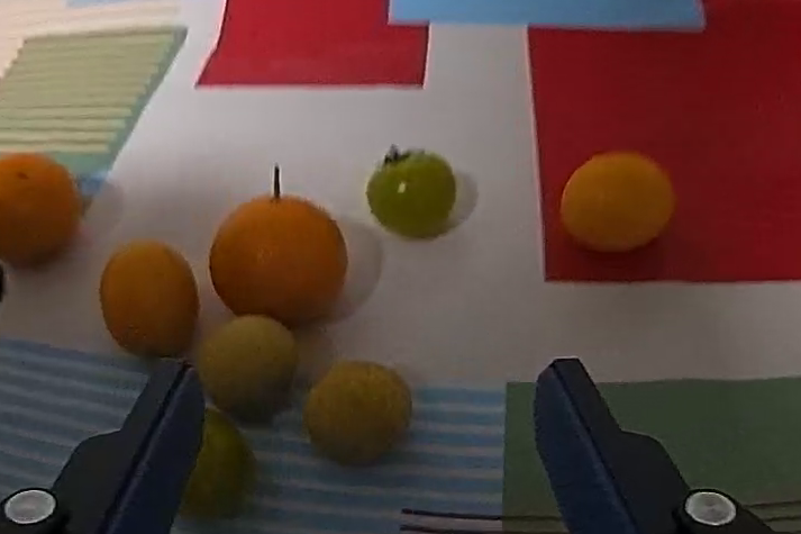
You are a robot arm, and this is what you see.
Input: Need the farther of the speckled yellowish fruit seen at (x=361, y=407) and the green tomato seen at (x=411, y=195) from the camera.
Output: Probably the green tomato.
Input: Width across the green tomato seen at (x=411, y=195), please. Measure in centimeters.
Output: Probably around 2.8 centimetres.
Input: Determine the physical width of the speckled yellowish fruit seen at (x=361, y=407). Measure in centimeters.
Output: 2.6 centimetres wide.
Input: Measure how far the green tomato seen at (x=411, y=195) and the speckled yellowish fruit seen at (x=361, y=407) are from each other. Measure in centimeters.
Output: Somewhere around 7.7 centimetres.
